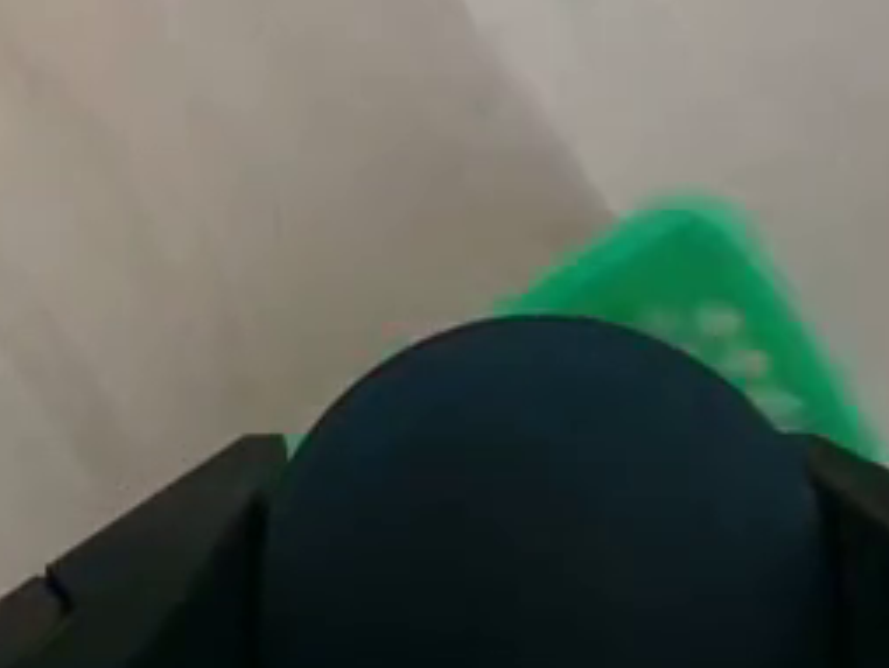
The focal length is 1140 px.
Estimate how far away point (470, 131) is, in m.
0.22
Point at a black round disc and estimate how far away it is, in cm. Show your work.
Position in the image: (540, 564)
Edge pixels: (264, 613), (827, 613)
Apparent size = 827 - 264 = 563 px
Physical size: about 4.2 cm
Distance = focal length * physical size / apparent size = 1140 * 4.2 / 563 = 8.5 cm
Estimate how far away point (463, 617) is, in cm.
8.0
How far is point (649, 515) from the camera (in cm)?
8.3
